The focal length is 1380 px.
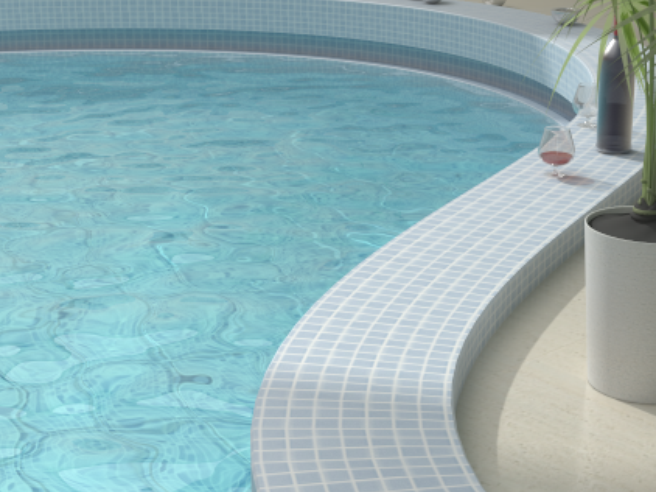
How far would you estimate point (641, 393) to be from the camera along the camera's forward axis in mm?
2688

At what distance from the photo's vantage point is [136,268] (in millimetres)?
4201

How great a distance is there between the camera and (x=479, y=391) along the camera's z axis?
108 inches

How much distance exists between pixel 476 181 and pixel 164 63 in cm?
279

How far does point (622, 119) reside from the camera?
414 cm

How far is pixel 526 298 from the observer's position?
3239mm

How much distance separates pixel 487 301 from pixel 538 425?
44 cm

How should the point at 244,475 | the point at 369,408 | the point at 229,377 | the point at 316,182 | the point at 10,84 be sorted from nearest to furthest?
the point at 369,408 < the point at 244,475 < the point at 229,377 < the point at 316,182 < the point at 10,84

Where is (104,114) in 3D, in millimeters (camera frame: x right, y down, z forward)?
(-1018, -598, 6221)

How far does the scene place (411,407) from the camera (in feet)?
8.14

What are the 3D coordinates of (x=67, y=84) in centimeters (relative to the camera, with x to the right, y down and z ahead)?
(-132, -81, 687)

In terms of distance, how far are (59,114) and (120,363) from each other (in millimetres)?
2944

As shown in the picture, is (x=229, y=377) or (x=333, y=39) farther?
(x=333, y=39)

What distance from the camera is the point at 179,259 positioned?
4287 millimetres

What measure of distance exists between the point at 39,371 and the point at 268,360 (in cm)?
58

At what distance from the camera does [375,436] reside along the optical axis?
7.77 ft

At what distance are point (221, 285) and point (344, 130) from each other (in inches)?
78.9

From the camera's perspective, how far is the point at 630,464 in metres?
2.46

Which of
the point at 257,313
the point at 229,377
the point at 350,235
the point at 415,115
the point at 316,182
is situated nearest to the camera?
the point at 229,377

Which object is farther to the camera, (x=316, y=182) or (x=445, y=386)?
(x=316, y=182)

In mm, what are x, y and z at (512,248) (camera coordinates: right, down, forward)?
(436, 3, 3329)

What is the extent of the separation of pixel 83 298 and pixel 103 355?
44 cm

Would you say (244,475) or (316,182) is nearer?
(244,475)
